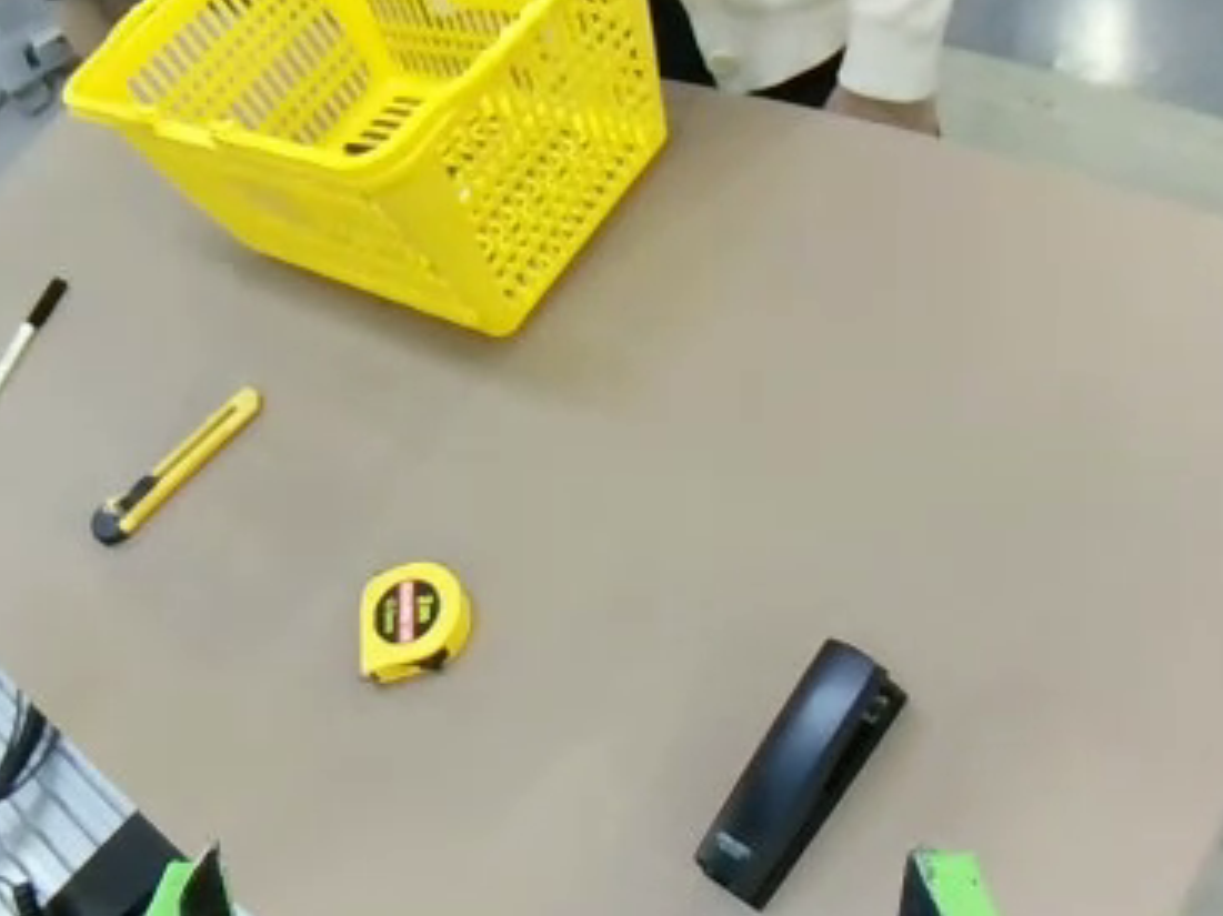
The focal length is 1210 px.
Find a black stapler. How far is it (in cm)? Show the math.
Location: (804, 764)
Endpoints: (721, 888), (873, 661)
Apparent size = √((873 - 721)² + (888 - 661)²) = 273 px
Real size ≈ 11.5 cm
Distance = focal length × real size / apparent size = 1210 × 11.5 / 273 = 51.0 cm
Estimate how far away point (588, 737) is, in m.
0.58
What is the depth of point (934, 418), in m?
0.60
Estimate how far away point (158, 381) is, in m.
0.84
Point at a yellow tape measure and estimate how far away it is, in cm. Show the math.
Location: (414, 621)
Endpoints: (416, 564), (416, 677)
Apparent size = 677 - 564 = 113 px
Real size ≈ 6.2 cm
Distance = focal length × real size / apparent size = 1210 × 6.2 / 113 = 66.4 cm
